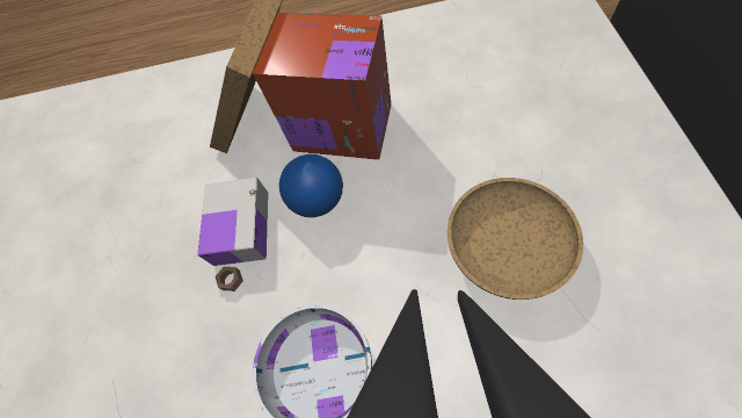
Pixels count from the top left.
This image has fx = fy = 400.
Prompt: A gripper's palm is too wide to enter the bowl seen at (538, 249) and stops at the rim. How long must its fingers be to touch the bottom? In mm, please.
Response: Approximately 20 mm

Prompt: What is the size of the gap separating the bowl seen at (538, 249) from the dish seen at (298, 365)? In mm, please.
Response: Approximately 89 mm

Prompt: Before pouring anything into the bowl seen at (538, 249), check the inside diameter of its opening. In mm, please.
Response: Approximately 97 mm

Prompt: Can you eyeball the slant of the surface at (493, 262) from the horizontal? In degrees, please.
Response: Approximately 0°

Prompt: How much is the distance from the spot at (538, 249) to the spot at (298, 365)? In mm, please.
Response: Approximately 215 mm

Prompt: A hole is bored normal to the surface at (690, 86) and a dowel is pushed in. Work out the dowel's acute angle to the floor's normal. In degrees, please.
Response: Approximately 90°

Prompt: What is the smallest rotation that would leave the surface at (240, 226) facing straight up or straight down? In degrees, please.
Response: Approximately 0°

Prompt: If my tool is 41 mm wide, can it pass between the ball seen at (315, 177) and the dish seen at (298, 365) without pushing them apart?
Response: Yes

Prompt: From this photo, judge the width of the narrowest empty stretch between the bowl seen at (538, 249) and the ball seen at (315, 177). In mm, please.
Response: Approximately 96 mm

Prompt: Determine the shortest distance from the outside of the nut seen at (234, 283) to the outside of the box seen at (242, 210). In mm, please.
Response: Approximately 5 mm

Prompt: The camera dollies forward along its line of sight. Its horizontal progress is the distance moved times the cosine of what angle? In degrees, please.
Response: Approximately 63°

